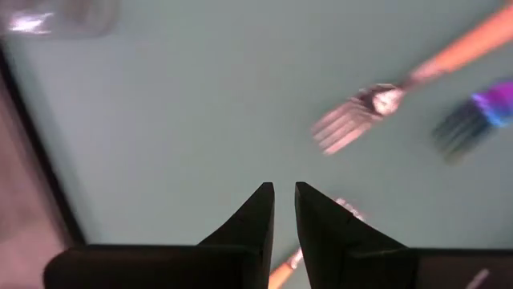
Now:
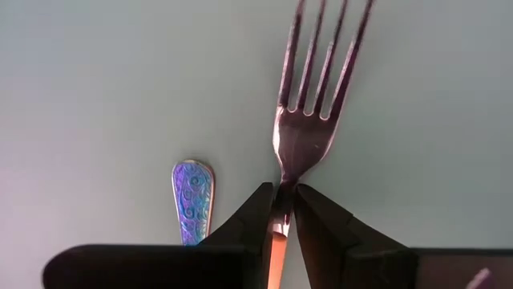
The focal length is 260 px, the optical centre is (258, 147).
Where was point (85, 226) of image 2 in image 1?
[189, 222]
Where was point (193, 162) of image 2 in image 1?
hidden
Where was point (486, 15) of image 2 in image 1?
[409, 214]
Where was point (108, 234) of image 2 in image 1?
[201, 230]
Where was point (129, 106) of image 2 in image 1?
[236, 181]
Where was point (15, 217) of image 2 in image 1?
[148, 203]
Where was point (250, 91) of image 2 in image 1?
hidden
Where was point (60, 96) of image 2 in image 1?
[198, 161]
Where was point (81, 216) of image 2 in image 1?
[188, 217]
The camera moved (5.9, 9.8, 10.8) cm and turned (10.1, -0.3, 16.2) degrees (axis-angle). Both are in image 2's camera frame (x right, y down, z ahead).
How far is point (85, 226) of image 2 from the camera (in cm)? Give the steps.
Match in image 1: (189, 222)
Lens distortion: small
Without the rotation = (189, 222) rotated by (-10.1, 0.3, -16.2) degrees = (217, 292)
Disparity in x = 217 - 85 = 132 px
Pixels from centre = 217 - 258 = -41 px
Depth = (focal length · move right - pixels from centre · move ahead) / disparity = (260 · 5.9 - (-41) · 10.8) / 132 = (1534 - (-442.8)) / 132 = 1976.8 / 132 = 15.0 cm
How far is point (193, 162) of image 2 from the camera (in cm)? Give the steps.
Match in image 1: hidden, so can't triangulate
Estimated depth ≈ 12.3 cm
